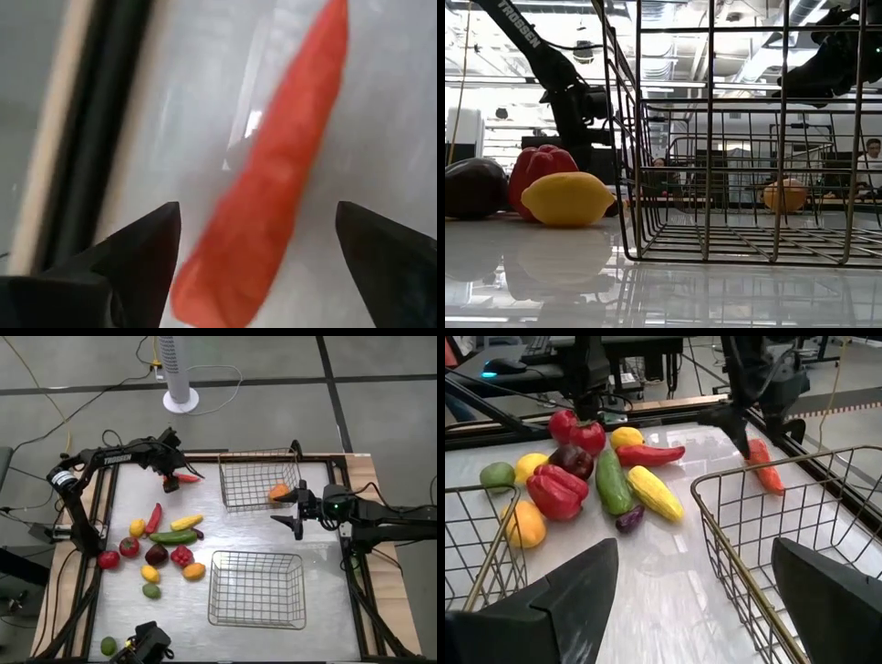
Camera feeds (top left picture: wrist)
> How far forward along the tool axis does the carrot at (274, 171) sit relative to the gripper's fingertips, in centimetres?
0.9cm
